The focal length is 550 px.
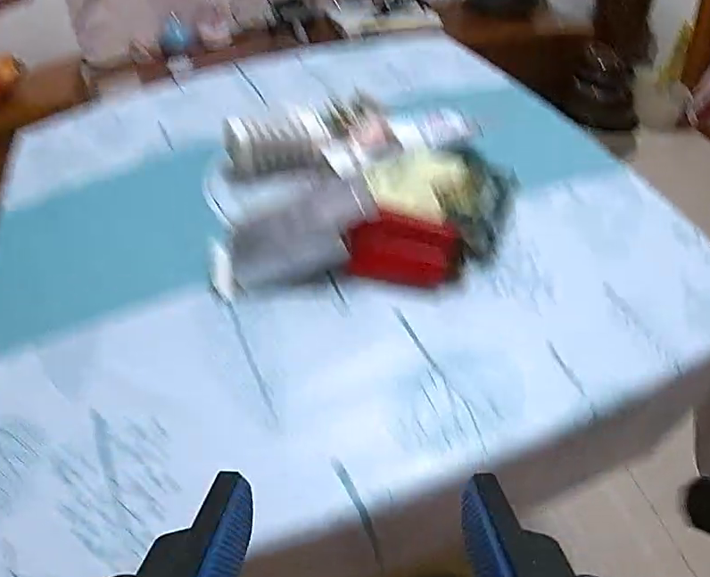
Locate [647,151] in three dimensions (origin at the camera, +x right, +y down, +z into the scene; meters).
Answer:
(1.208, -0.598, 2.020)

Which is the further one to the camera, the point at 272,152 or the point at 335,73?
the point at 335,73

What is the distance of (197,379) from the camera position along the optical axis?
1.206ft

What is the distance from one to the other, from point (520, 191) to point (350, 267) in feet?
0.66

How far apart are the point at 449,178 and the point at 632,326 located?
0.658 feet

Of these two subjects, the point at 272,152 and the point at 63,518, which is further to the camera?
the point at 272,152

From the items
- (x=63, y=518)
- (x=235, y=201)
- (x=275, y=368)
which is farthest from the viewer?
(x=235, y=201)

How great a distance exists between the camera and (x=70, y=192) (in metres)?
0.56

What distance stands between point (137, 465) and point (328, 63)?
631mm

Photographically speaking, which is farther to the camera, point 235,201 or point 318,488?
point 235,201

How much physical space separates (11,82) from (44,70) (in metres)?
0.23

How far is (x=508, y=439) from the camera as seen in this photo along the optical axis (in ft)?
1.07

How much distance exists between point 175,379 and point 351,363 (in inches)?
4.91

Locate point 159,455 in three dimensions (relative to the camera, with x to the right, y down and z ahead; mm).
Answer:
(-126, 105, 326)

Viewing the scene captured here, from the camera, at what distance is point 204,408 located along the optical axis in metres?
0.35

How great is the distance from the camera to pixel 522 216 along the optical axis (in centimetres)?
48.4

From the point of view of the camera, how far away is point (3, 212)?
543 mm

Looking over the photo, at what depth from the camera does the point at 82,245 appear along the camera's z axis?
0.48 metres

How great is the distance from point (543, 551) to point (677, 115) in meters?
2.58

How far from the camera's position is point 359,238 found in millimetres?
415

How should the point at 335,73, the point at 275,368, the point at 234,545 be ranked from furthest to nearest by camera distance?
the point at 335,73 → the point at 275,368 → the point at 234,545

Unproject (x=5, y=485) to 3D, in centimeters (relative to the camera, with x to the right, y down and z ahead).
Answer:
(-24.4, 13.0, 30.8)

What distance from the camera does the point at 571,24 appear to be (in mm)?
2004
